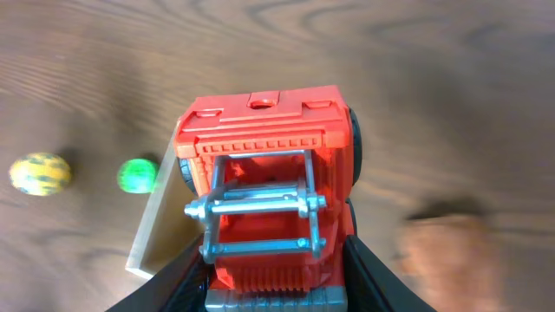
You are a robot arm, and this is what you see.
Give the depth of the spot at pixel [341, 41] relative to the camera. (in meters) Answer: 0.427
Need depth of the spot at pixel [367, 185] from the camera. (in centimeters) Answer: 38.0
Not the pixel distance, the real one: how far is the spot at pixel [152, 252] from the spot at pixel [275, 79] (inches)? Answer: 11.6
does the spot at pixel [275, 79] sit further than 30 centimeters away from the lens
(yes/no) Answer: yes
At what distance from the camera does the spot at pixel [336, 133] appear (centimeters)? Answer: 7.1
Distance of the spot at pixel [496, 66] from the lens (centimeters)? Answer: 37.7
